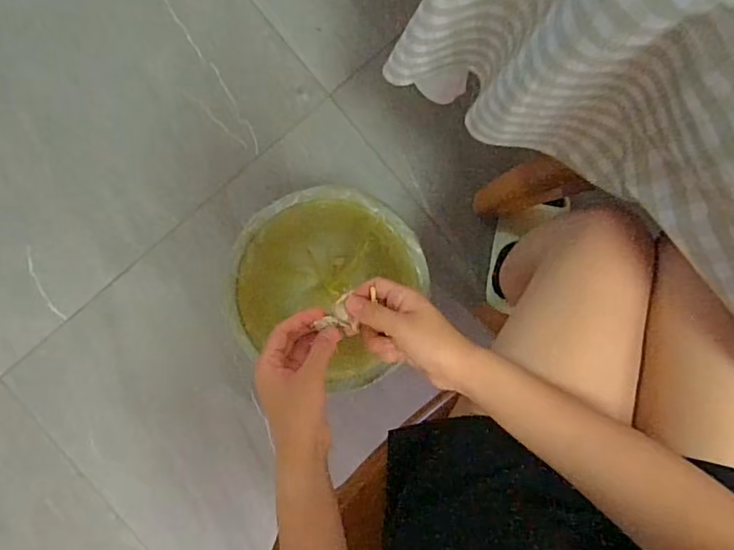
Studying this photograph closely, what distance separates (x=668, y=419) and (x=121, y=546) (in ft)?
3.181

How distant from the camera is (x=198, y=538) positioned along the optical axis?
0.929 metres

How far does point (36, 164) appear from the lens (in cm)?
95.5

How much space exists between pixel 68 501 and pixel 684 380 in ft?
3.427

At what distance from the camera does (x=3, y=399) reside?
92.0 centimetres

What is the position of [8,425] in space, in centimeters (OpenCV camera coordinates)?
(-68.2, 28.6, 92.2)

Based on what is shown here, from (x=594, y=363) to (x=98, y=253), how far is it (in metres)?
0.853

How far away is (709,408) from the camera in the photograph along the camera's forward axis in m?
0.428

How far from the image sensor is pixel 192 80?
0.938m

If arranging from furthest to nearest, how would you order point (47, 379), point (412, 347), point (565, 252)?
point (47, 379)
point (565, 252)
point (412, 347)

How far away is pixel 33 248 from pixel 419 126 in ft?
2.457

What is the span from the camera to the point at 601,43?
309 millimetres

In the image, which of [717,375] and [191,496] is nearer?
[717,375]

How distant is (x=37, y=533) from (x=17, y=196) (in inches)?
25.98

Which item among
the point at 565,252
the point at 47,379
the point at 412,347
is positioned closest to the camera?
the point at 412,347

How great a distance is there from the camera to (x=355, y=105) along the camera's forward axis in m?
0.953

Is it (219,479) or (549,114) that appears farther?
(219,479)

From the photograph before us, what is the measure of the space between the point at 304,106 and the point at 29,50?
0.546 meters

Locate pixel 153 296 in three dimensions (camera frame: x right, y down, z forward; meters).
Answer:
(-0.401, 0.042, 0.937)

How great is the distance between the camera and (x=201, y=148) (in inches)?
36.85

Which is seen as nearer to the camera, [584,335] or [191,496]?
[584,335]

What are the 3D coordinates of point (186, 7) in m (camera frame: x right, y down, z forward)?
(-0.333, -0.486, 0.945)

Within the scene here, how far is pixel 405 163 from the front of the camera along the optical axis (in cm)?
96.5
